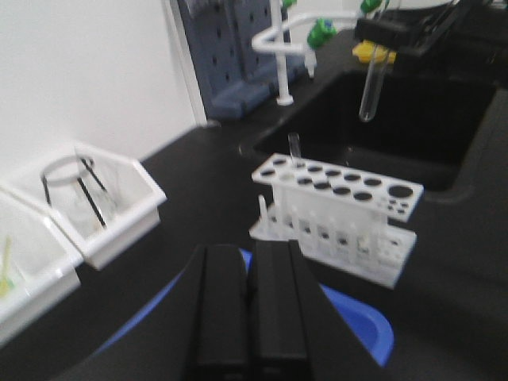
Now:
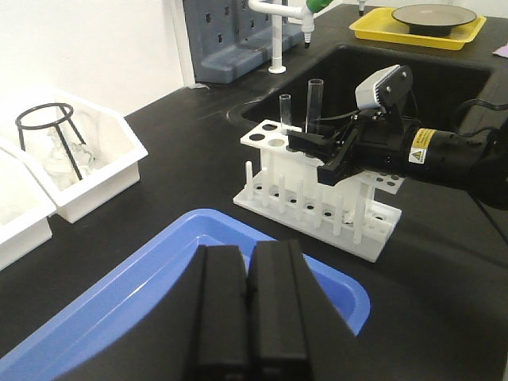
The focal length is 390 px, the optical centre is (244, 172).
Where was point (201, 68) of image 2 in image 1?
[211, 106]
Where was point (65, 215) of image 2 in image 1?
[92, 263]
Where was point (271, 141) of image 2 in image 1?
[281, 177]
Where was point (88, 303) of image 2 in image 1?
hidden
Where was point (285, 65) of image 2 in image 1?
[292, 94]
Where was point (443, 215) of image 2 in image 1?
[459, 235]
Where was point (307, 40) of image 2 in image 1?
[311, 75]
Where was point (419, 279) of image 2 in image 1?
[439, 303]
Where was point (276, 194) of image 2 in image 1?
[290, 225]
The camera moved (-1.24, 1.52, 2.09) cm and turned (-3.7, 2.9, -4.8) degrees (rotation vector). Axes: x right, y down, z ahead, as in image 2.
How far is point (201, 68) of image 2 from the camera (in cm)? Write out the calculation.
In image 1: (211, 106)
Lens distortion: small
Without the rotation = (211, 106) rotated by (3.7, -2.9, 4.8) degrees = (197, 76)
Parallax in y = 76 − 68 = 8 px, too small to triangulate
Estimated depth ≈ 93.9 cm
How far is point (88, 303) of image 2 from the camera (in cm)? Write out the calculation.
In image 1: hidden, so can't triangulate
Estimated depth ≈ 42.1 cm
